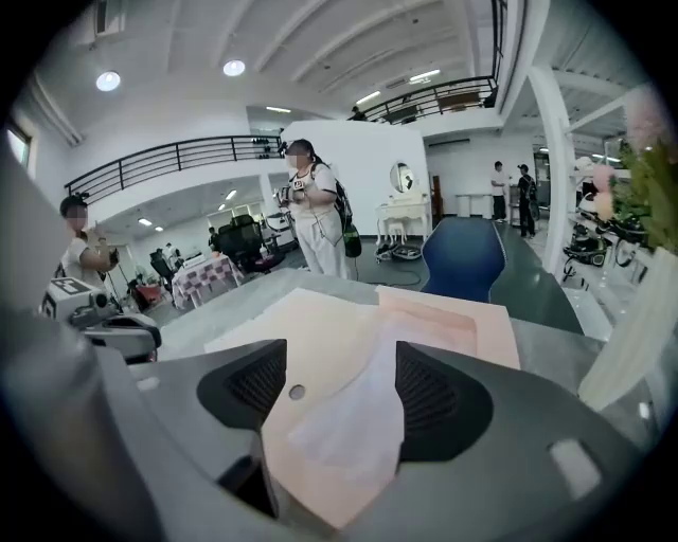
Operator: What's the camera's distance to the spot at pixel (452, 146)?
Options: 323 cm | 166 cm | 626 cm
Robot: 323 cm
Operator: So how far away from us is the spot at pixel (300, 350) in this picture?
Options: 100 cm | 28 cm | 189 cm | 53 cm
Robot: 28 cm
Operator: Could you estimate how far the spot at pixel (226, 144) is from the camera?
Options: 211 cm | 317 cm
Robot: 317 cm
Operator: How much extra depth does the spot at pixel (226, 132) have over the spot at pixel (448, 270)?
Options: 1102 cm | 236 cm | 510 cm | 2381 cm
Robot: 236 cm
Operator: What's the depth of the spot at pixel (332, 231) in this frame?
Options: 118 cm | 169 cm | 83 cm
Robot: 118 cm
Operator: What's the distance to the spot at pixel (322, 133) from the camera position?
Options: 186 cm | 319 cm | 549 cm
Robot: 319 cm
